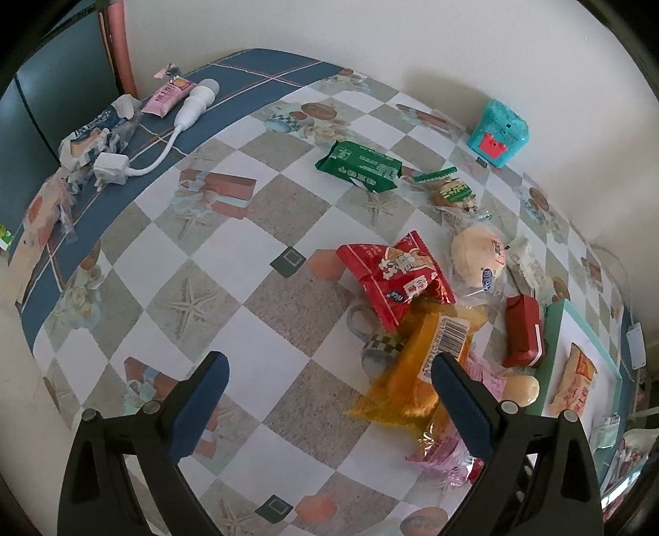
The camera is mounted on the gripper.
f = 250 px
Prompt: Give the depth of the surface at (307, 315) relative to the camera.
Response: The z-distance from the camera to the surface at (307, 315) is 19.4 cm.

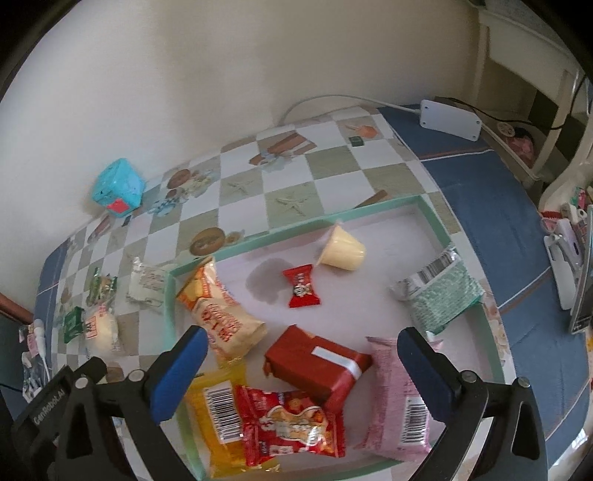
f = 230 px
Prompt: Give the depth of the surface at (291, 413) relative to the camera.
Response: The z-distance from the camera to the surface at (291, 413) is 14.3 cm.

